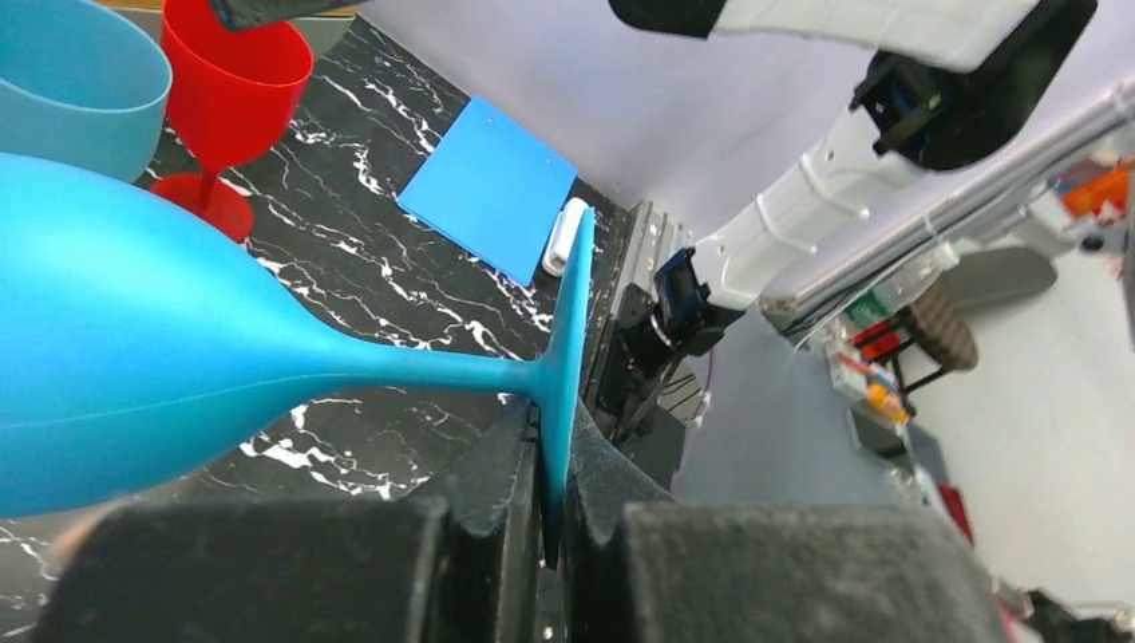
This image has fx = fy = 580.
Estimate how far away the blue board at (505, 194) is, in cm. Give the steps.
Physical size ≈ 16.0 cm
Edge pixels: (435, 148), (554, 226)
Size in pixels = sqrt((554 - 435)^2 + (226 - 148)^2) = 142 px
Depth = focal length * physical size / size in pixels = 580 * 16.0 / 142 = 65.4 cm
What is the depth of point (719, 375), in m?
0.74
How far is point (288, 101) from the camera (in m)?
0.37
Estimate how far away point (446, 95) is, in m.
0.72
